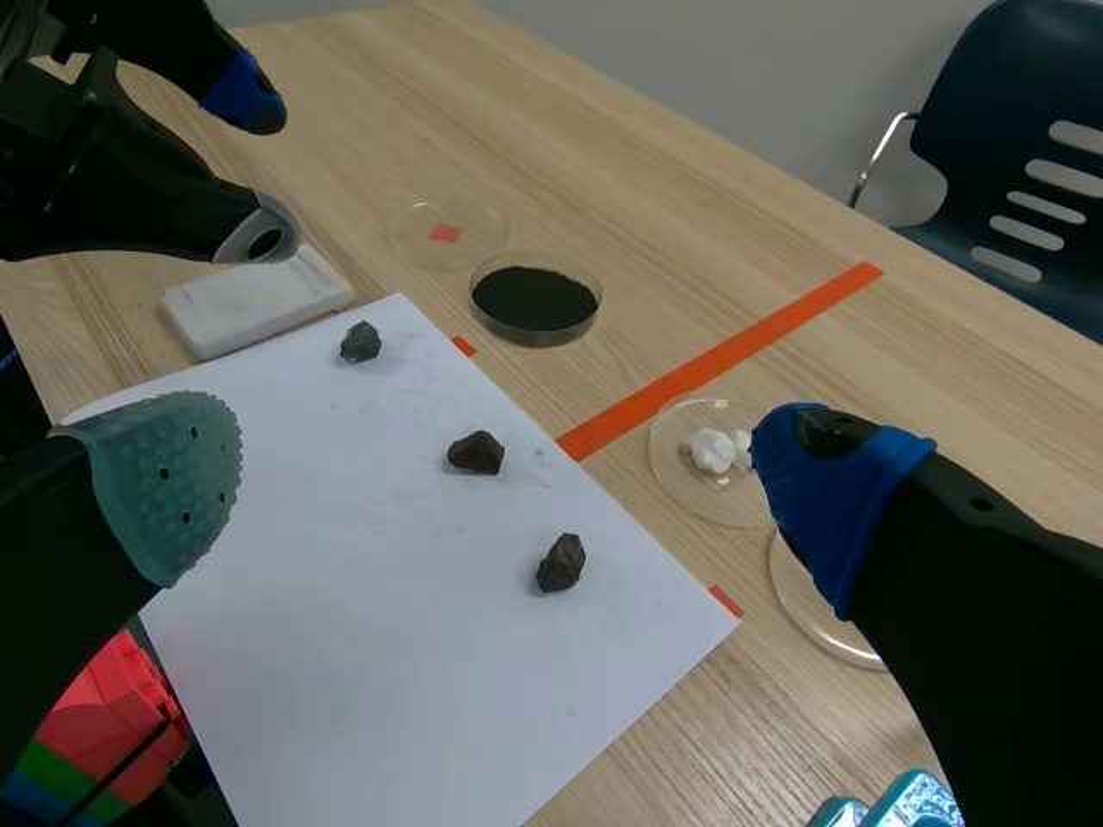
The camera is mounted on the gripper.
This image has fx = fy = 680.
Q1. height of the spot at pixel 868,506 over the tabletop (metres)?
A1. 0.221

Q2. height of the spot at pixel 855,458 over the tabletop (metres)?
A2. 0.224

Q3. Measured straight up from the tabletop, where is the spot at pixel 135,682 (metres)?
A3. 0.015

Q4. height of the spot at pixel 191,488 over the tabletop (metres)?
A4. 0.204

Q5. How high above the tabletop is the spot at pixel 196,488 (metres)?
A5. 0.203

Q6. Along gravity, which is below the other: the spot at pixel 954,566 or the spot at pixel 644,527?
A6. spot at pixel 644,527

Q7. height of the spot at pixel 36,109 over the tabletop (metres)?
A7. 0.204

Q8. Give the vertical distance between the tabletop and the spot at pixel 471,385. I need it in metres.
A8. 0.000

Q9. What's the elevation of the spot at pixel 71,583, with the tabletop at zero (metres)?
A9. 0.211

